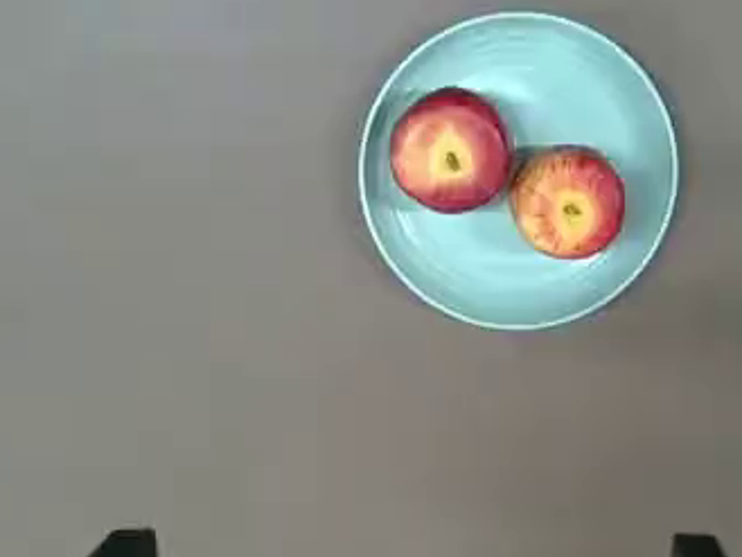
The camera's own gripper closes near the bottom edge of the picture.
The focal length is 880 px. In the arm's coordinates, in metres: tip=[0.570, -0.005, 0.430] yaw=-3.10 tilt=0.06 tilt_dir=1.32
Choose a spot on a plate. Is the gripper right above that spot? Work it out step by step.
Plate: pixel (519, 273)
Where the gripper would land: (475, 221)
Error right in the image ~ 0.030 m
Error up in the image ~ -0.034 m
Image right, in the arm's axes = (cos(yaw), sin(yaw)) = (cos(-3.10), sin(-3.10)) = (-0.999, -0.042)
Image up, in the arm's axes = (-sin(yaw), cos(yaw)) = (0.042, -0.999)
Move = error right * image right + error up * image up = 0.030 * (-0.999, -0.042) + (-0.034) * (0.042, -0.999) = (-0.031, 0.033) m
Goal = tip + move = (0.570, -0.005) + (-0.031, 0.033) = (0.539, 0.028) m
Distance to move = sqrt((-0.031)**2 + 0.033**2) = 0.045 m
Lined up (within 0.02 m)? 0.045 >= 0.02, so no
